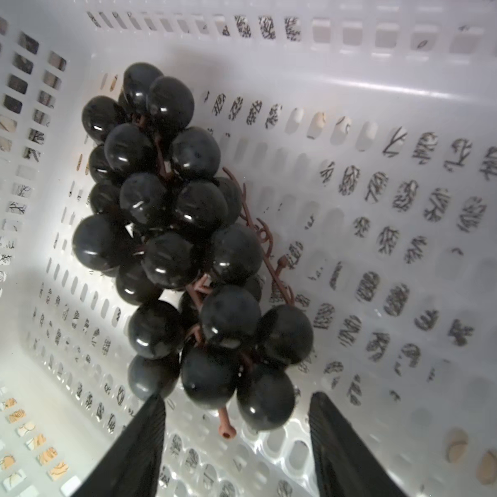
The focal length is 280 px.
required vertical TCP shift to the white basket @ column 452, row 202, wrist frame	up 5.8 cm
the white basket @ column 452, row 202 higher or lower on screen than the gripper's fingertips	higher
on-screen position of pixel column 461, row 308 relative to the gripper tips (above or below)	above
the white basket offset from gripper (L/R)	right 7.5 cm
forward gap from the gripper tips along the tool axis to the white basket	3.2 cm
